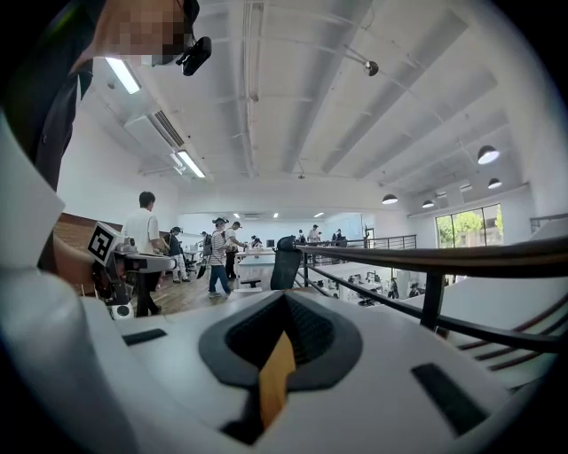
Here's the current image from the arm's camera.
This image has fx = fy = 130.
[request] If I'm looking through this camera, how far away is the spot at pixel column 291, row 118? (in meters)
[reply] 2.39m
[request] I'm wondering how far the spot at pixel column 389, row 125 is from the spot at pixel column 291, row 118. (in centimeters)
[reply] 234cm
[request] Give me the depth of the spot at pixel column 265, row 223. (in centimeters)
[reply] 457cm
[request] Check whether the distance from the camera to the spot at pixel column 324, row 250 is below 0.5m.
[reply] no
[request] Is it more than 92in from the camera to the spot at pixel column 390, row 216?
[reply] yes
